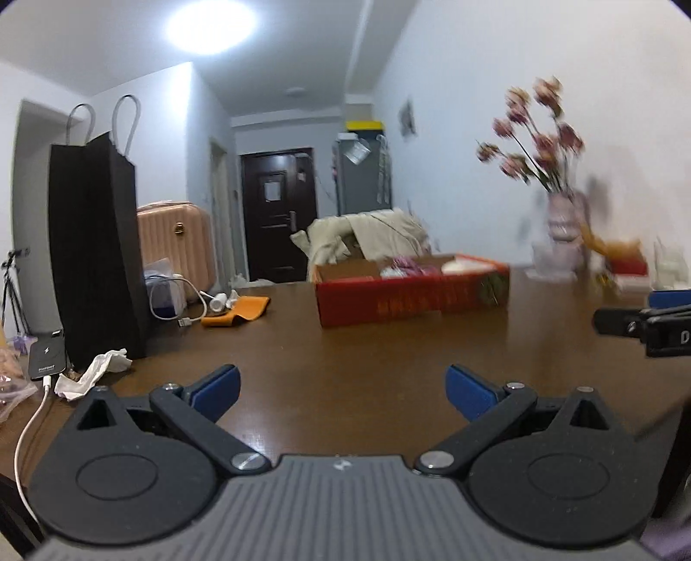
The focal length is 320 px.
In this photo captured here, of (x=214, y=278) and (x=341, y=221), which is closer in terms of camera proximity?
(x=214, y=278)

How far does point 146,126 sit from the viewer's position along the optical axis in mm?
2424

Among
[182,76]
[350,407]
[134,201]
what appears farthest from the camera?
[182,76]

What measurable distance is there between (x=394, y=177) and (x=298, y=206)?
216.4 cm

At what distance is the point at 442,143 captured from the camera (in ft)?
6.012

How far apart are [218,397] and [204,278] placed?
0.675 m

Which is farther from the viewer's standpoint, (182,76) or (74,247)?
(182,76)

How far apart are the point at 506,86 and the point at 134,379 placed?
1524 millimetres

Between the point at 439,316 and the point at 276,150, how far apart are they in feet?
15.869

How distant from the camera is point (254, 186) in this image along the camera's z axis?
471.6 cm

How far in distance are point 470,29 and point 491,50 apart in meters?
0.243

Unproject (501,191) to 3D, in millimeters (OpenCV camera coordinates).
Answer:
(709, -437, 1291)

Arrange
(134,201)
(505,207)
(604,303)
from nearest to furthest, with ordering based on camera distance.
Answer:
(604,303) → (134,201) → (505,207)

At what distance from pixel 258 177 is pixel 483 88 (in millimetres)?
4081

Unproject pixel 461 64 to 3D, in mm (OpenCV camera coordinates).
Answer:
(627, -1202, 1336)

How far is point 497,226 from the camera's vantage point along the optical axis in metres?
1.370

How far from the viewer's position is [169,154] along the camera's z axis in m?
2.518

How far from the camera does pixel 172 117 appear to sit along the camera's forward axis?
2.450 m

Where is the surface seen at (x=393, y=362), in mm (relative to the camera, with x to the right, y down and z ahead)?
(55, 82, 349)

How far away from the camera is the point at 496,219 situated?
1.365 m

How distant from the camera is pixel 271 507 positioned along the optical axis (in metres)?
0.045

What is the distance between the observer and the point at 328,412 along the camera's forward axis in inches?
10.23

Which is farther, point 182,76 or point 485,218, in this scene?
point 182,76
